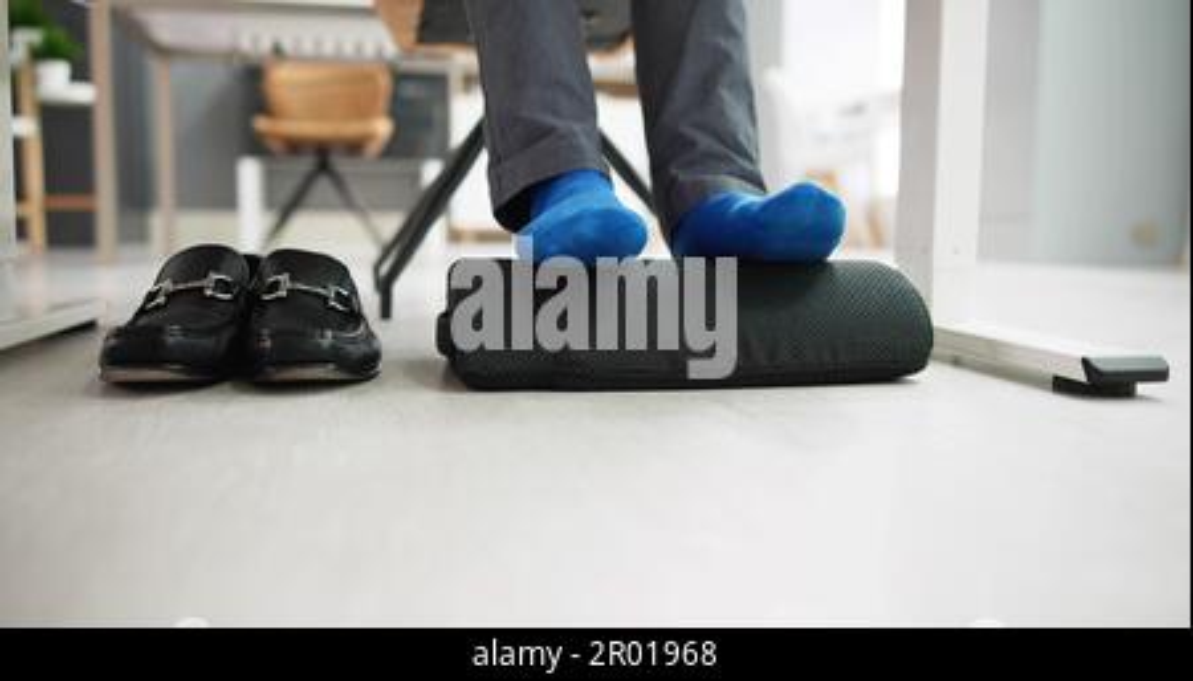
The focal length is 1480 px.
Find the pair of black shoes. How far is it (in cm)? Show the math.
Pixel: (245, 321)
Endpoints: (104, 340), (364, 316)
Size in pixels = √((364 − 104)² + (340 − 316)²) = 261 px
Real size ≈ 22.0 cm
Depth = focal length × real size / size in pixels = 1480 × 22.0 / 261 = 124.8 cm
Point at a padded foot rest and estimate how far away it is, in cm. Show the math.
Pixel: (756, 351)
Endpoints: (438, 329), (931, 324)
Size in pixels = √((931 − 438)² + (329 − 324)²) = 493 px
Real size ≈ 42.3 cm
Depth = focal length × real size / size in pixels = 1480 × 42.3 / 493 = 127.0 cm
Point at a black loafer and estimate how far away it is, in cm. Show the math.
Pixel: (184, 321)
Endpoints: (112, 382), (247, 261)
Size in pixels = √((247 − 112)² + (382 − 261)²) = 181 px
Real size ≈ 15.3 cm
Depth = focal length × real size / size in pixels = 1480 × 15.3 / 181 = 125.1 cm
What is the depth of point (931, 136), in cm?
145.4
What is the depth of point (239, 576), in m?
0.832
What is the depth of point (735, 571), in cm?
84.3
